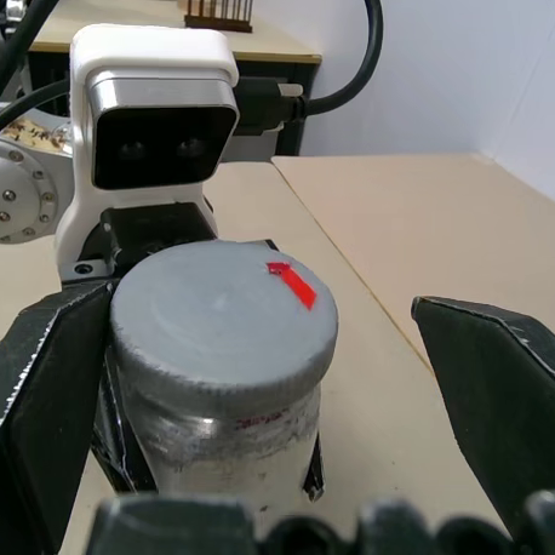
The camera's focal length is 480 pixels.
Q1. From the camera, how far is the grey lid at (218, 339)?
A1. I'd estimate 9.0 cm.

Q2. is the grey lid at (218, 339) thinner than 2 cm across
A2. No

